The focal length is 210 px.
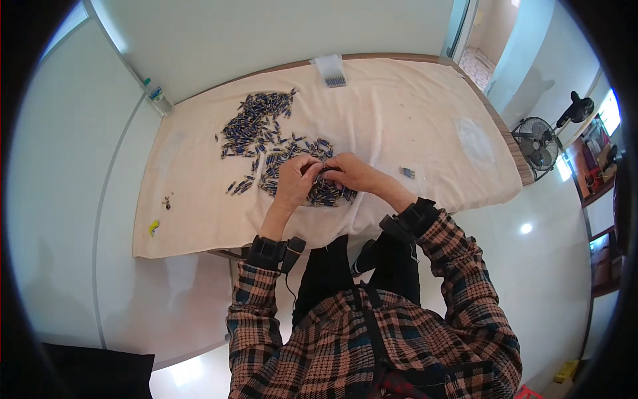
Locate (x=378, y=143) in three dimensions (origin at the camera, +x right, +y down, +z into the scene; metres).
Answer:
(0.151, -0.152, 0.489)

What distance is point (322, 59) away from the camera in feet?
1.94

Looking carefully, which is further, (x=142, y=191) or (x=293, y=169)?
(x=142, y=191)

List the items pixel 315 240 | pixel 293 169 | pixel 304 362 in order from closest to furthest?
pixel 304 362 → pixel 293 169 → pixel 315 240

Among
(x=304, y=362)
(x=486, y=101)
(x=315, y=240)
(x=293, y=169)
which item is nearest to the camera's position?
(x=304, y=362)

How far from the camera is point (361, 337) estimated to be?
0.22 metres

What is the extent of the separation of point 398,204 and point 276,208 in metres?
0.21

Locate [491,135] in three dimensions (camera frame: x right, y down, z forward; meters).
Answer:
(0.574, -0.227, 0.469)

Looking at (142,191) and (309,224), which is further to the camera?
(142,191)

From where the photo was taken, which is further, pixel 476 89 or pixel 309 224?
pixel 476 89

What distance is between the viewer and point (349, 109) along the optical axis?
0.54 metres

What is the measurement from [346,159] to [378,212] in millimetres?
142

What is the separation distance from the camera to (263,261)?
13.37 inches

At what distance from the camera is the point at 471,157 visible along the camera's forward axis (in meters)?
0.44

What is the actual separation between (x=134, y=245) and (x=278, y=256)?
557mm

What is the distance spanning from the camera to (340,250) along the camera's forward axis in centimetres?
69.6

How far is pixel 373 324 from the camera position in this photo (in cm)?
24.5

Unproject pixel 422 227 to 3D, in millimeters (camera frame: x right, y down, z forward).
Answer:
(174, 41, 311)

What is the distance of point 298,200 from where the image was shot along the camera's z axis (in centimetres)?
36.1

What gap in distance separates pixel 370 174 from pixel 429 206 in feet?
0.39

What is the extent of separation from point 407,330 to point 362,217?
254 mm

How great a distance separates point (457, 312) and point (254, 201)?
1.518ft

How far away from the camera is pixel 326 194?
1.473 ft
